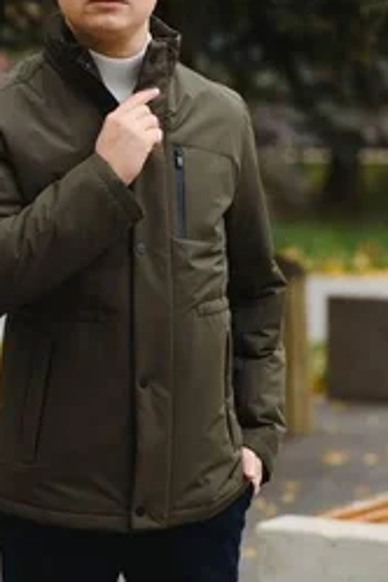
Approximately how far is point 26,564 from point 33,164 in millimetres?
705

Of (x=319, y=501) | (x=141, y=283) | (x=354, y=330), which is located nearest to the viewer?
(x=141, y=283)

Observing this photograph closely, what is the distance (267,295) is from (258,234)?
14 cm

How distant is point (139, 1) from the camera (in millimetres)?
4707

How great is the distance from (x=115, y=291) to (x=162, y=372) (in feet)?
0.54

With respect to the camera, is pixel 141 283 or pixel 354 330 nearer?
pixel 141 283

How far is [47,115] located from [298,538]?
3103mm

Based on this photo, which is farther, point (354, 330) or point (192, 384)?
point (354, 330)

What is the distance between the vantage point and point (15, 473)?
477 cm

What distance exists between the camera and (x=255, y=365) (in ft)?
16.6

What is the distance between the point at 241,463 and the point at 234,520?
102mm

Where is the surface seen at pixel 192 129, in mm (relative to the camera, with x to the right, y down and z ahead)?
(-2, -284, 4841)

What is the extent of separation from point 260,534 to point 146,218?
3166 mm

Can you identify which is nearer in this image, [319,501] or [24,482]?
[24,482]

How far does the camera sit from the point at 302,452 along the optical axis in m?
12.5

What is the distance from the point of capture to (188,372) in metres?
4.79

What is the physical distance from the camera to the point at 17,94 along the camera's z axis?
15.7ft

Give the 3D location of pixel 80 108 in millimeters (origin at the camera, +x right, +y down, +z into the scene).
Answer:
(-197, -317, 4769)

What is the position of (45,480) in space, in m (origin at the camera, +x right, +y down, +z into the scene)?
(-0.26, 0.33, 4.74)

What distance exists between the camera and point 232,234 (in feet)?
16.4

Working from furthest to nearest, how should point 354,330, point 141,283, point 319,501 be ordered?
point 354,330, point 319,501, point 141,283

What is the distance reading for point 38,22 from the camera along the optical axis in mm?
12569

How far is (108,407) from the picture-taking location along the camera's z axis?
15.5ft
